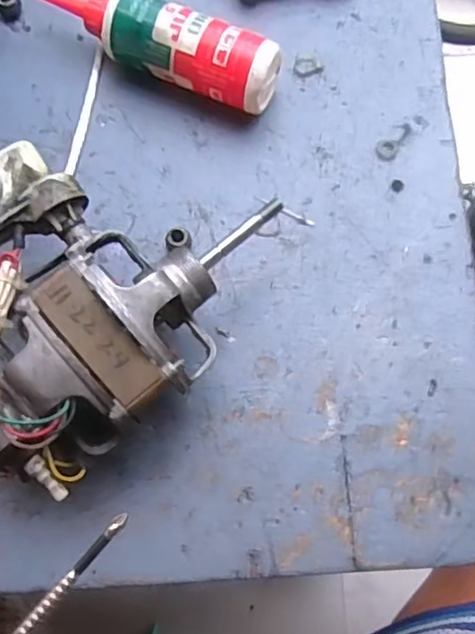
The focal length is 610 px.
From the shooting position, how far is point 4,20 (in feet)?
1.466

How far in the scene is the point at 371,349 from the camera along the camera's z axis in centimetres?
36.2

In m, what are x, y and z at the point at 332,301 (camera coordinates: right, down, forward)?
(0.058, -0.008, 0.373)

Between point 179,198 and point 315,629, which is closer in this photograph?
point 179,198

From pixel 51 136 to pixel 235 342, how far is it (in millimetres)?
182

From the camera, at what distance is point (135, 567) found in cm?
32.2

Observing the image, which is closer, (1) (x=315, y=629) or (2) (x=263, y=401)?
(2) (x=263, y=401)

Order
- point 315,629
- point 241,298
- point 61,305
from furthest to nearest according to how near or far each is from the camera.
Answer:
point 315,629
point 241,298
point 61,305

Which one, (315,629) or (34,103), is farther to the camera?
(315,629)

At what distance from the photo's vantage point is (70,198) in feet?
1.016

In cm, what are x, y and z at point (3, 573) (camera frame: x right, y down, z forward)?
(-12.8, 14.0, 32.4)

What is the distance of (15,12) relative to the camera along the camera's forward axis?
447mm

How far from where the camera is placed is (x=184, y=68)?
0.396 meters

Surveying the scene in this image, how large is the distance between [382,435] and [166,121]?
0.793ft

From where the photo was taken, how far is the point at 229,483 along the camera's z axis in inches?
13.30

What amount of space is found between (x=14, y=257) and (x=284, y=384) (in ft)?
0.523

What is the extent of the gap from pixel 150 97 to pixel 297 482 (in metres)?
0.264

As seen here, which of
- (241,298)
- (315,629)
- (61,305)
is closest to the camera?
(61,305)

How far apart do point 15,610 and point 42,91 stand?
0.736 m

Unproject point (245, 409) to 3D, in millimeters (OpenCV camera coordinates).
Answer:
(5, 55, 352)

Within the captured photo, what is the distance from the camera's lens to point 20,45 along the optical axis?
442mm

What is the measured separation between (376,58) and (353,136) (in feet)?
0.200

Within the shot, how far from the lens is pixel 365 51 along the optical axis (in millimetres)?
434
